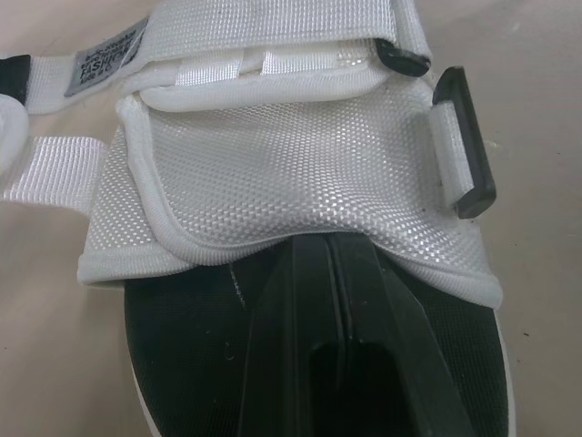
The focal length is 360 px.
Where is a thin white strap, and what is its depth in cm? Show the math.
Location: (55, 172)
Edge pixels: (46, 205), (57, 137)
Size in the image = √((57 − 46)² + (205 − 137)²) = 69 px
True size ≈ 2.2 cm
Depth = focal length × true size / size in the image = 360 × 2.2 / 69 = 11.5 cm
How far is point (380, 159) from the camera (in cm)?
9.4
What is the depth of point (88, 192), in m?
0.108
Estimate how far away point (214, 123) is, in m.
0.102
